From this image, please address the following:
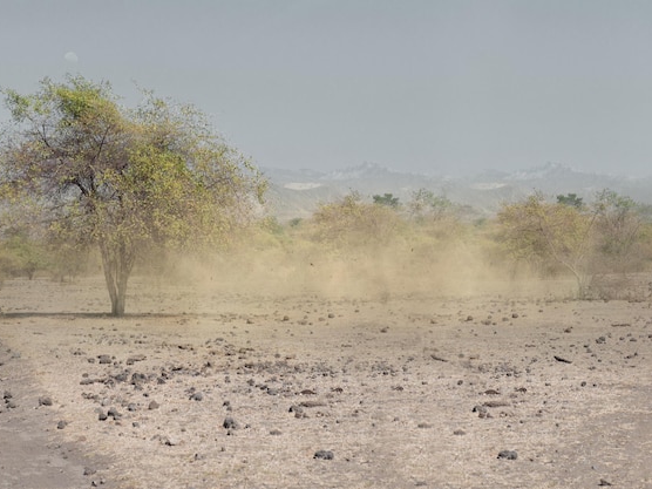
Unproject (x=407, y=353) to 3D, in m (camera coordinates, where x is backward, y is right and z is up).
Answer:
(-18.65, 2.09, -2.79)

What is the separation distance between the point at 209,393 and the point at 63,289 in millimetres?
39113

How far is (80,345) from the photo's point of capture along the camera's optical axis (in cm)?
1959

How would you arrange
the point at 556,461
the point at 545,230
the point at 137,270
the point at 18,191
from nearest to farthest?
1. the point at 556,461
2. the point at 18,191
3. the point at 545,230
4. the point at 137,270

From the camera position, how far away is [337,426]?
34.2ft

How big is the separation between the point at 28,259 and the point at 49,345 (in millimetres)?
45843

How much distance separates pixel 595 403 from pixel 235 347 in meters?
10.4

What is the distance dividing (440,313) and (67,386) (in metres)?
19.4

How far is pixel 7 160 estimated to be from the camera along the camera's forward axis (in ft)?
85.9

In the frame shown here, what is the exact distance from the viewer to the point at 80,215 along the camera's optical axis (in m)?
26.1

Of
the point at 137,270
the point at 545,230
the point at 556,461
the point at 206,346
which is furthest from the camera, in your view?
the point at 137,270

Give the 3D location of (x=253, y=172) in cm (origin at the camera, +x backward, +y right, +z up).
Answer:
(-2776, -276, 274)

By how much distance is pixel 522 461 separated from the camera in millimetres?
8703

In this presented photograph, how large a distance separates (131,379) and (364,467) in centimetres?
680

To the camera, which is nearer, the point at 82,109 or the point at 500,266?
the point at 82,109

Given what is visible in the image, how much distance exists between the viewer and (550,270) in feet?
183

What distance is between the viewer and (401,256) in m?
58.3

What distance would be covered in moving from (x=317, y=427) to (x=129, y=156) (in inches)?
736

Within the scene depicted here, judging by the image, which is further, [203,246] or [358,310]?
[358,310]

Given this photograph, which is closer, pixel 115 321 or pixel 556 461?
pixel 556 461

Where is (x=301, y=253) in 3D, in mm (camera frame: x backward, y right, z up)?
(-61535, -2038, -796)

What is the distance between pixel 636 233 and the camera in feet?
179

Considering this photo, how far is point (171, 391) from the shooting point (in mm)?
12941
